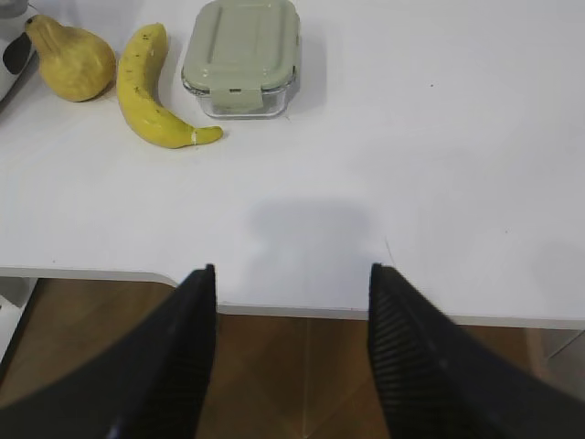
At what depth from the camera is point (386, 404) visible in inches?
4.12

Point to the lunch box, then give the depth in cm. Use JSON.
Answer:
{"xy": [243, 57], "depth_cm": 41.0}

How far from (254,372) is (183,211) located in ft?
2.840

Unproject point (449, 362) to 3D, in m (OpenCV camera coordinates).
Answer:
(0.026, 0.027, 0.075)

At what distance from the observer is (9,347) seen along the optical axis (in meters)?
1.172

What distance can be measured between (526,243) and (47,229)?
1.296 ft

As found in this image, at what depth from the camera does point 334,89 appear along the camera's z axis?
0.474 m

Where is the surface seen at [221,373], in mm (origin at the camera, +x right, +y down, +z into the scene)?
(-185, 432, 1142)

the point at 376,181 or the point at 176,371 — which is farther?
the point at 376,181

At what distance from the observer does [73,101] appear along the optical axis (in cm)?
46.5

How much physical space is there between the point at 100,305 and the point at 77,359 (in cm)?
14.9

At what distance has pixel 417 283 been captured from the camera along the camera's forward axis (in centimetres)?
34.1

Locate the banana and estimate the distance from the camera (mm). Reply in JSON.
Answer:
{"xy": [151, 91], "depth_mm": 450}

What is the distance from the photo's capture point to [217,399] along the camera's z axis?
1.106 meters

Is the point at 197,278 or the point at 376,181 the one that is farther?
the point at 376,181

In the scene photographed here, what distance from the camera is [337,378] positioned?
1.134 m

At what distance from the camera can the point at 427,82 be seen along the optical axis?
47.2 centimetres

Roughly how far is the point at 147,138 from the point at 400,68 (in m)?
0.275

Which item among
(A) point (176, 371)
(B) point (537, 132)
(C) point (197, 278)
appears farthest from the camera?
(B) point (537, 132)
